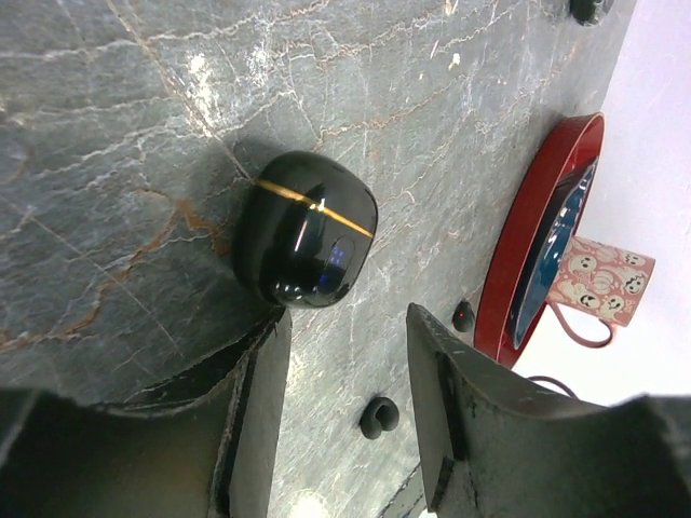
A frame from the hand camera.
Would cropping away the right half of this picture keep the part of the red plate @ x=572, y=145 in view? No
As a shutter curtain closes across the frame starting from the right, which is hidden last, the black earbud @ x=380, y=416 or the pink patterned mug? The black earbud
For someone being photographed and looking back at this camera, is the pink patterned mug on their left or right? Left
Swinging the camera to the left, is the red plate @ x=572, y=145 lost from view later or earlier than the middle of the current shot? Earlier
